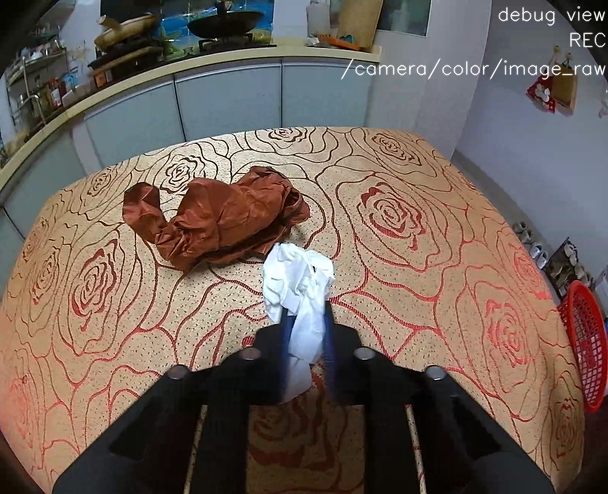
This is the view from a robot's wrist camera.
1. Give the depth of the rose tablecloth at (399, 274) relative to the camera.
15.0 cm.
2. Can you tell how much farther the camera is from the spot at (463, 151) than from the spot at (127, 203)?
157.7 cm.
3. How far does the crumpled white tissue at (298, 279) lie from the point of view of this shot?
11.8 cm.
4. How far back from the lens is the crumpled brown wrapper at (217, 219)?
11.0 cm.
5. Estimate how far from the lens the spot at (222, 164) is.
22.5 cm.
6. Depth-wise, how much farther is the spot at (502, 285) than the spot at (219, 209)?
3.7 cm.
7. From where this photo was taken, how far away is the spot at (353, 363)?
7.6 cm.
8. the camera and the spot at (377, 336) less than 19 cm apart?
Yes.
